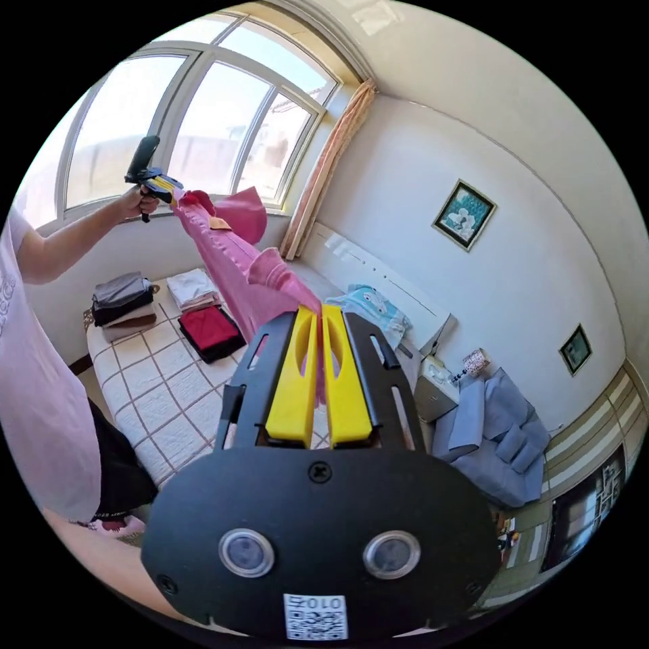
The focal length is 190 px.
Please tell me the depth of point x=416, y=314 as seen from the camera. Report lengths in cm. Estimated at 201.7 centimeters.
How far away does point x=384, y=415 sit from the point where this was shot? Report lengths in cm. I'd say 6.4 centimeters.
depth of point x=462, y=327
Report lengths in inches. That's 70.5 inches.
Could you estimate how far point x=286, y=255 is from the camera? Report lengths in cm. Point x=286, y=255 sits about 223.8 centimeters away.
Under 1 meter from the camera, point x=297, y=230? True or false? False
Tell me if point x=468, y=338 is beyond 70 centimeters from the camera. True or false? True
